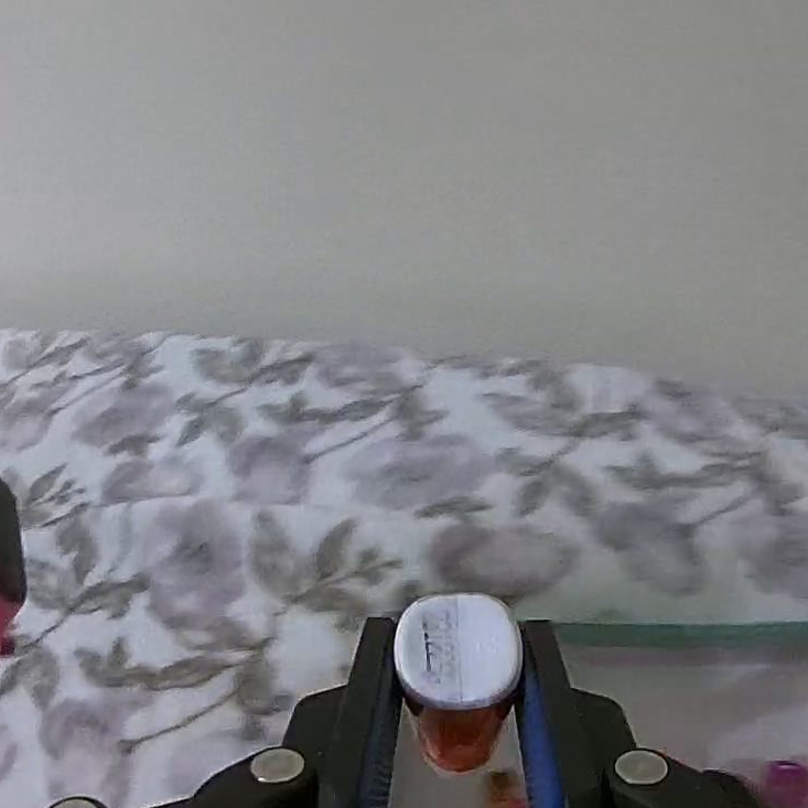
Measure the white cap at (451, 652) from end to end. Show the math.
True span ≈ 2.0 cm
Endpoints: (395, 652), (521, 652)
Span in the image = 521 - 395 = 126 px
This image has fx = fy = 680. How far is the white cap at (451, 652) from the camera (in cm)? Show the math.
Distance = focal length · true span / span in the image = 680 · 2.0 / 126 = 10.8 cm
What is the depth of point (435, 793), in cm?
24.7
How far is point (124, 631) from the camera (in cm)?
30.7
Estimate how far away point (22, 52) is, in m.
0.368
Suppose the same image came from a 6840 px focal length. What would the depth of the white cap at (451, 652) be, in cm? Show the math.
Distance = focal length · true span / span in the image = 6840 · 2.0 / 126 = 108.6 cm
